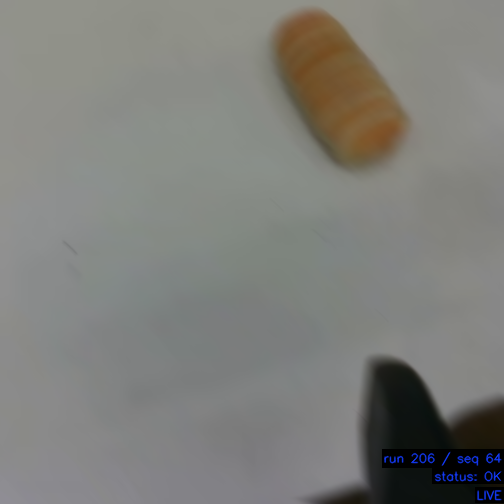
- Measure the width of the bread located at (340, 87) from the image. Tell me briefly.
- 2.5 inches
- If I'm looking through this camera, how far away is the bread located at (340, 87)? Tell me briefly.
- I'd say 19.1 inches.
